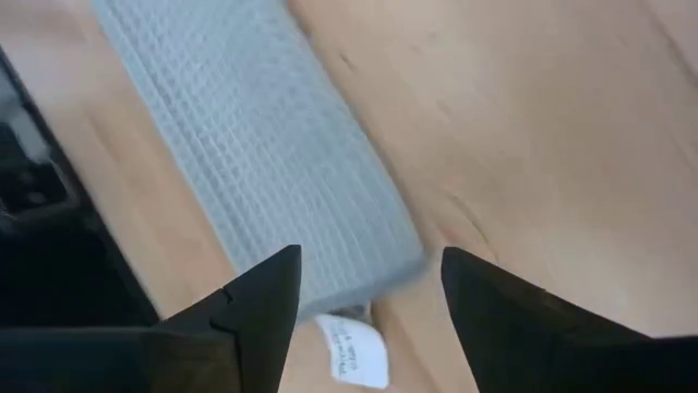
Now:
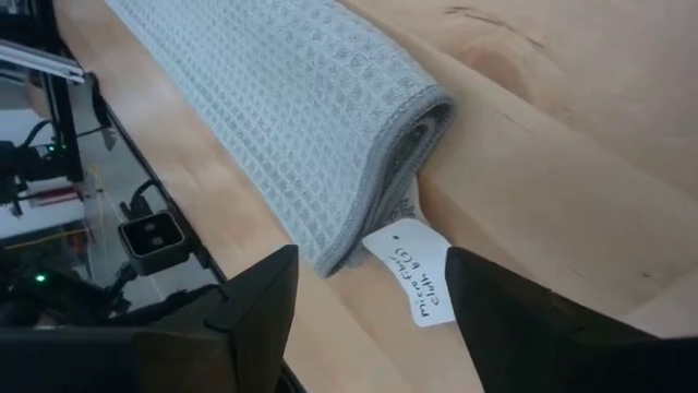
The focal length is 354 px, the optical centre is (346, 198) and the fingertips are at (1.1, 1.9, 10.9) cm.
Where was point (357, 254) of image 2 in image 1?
[305, 322]
